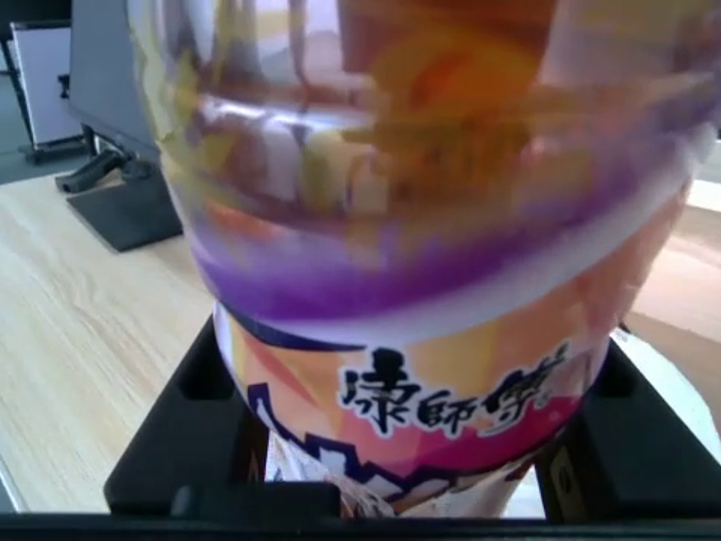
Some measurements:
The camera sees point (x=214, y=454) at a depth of 3 inches.
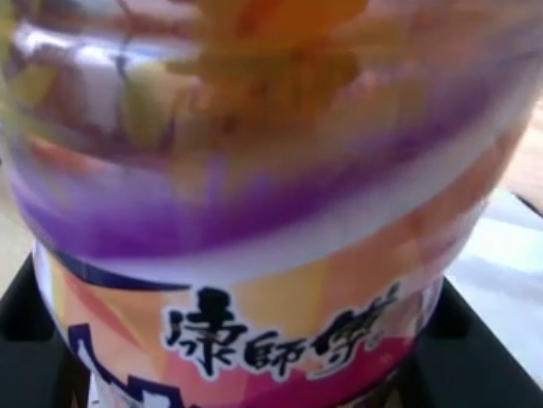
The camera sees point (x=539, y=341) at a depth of 9 inches.
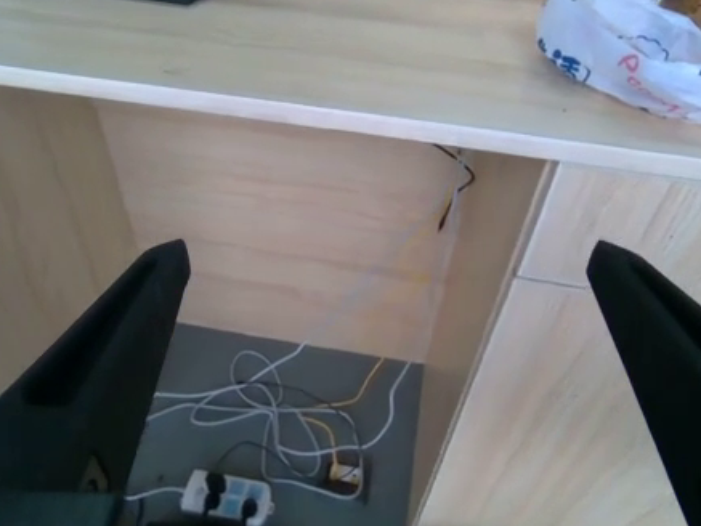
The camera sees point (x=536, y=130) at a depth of 16 inches.
